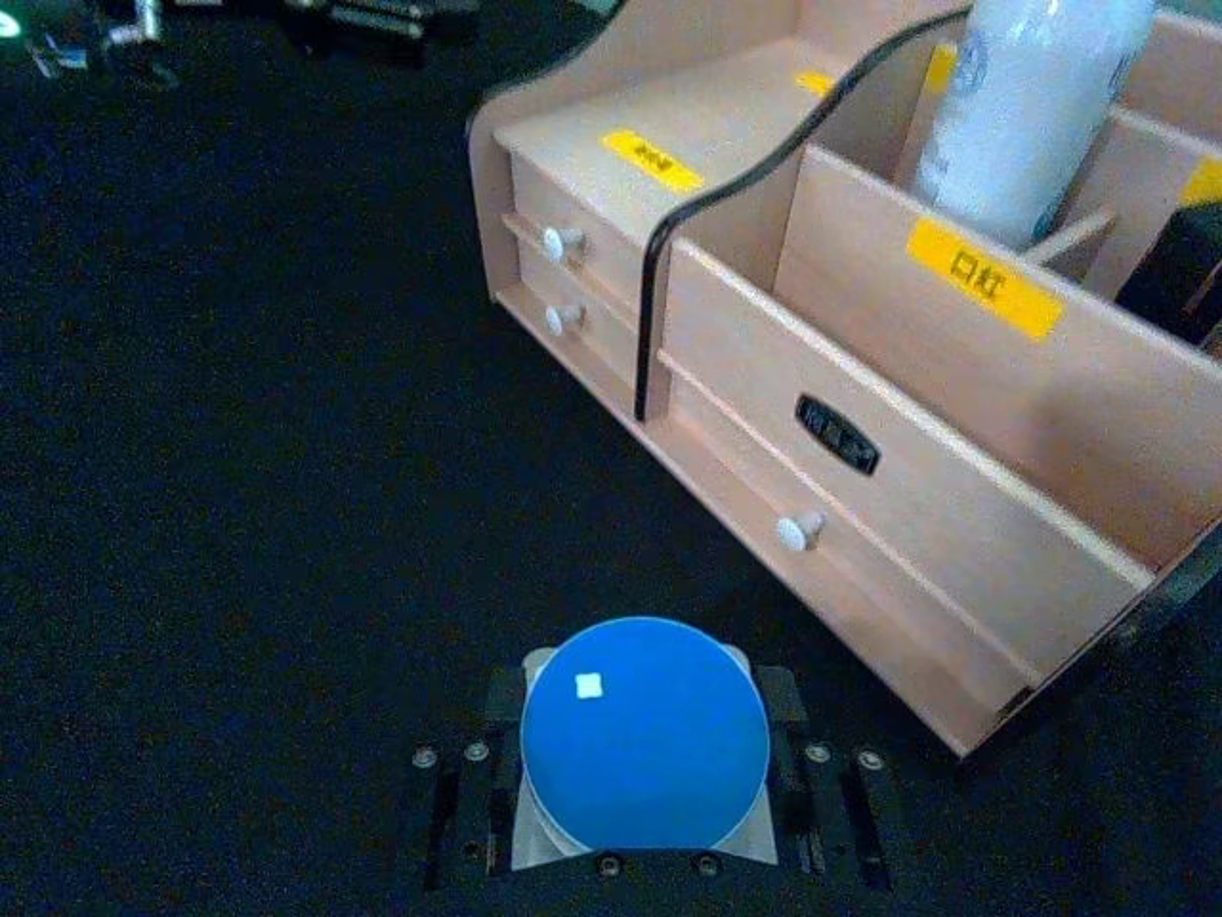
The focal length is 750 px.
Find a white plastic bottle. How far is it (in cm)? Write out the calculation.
Pixel: (1041, 67)
Opposite edges: (957, 61), (1096, 130)
Size in pixels = sqrt((1096 - 957)^2 + (130 - 61)^2) = 155 px
Real size: about 4.3 cm
Depth = focal length * real size / size in pixels = 750 * 4.3 / 155 = 20.8 cm
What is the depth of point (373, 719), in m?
0.233
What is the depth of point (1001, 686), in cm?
21.3
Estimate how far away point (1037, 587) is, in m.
0.181
